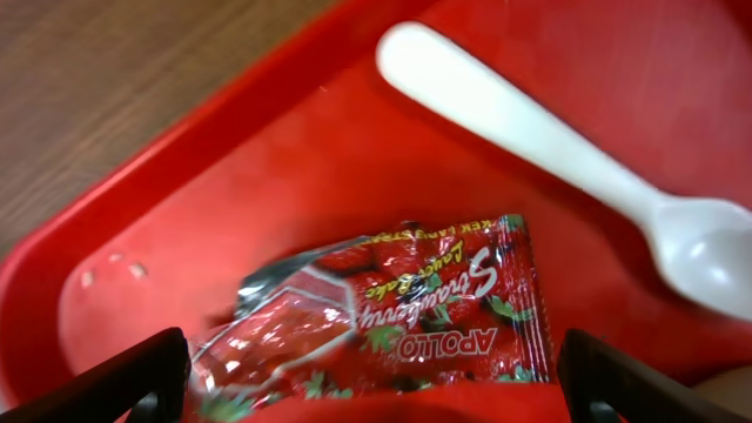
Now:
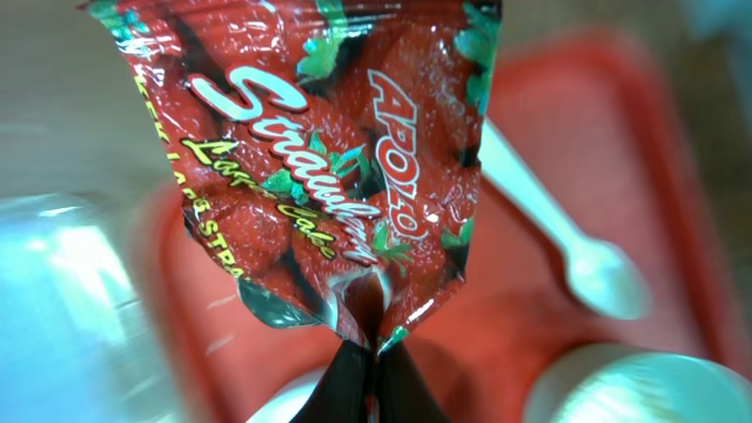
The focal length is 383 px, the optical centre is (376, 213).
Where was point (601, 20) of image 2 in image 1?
out of view
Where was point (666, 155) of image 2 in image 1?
out of view
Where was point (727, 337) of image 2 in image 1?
out of view
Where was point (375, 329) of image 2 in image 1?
moved
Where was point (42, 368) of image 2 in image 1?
out of view
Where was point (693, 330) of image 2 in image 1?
out of view
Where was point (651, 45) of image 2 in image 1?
out of view
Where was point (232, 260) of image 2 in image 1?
moved
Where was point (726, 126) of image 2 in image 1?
out of view
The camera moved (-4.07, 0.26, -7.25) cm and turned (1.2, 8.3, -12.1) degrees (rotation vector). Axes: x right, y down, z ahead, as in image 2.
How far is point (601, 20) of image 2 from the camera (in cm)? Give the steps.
In image 1: out of view, so can't triangulate
Depth ≈ 21.2 cm
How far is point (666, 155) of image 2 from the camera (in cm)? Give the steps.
In image 1: out of view, so can't triangulate
Depth ≈ 21.1 cm
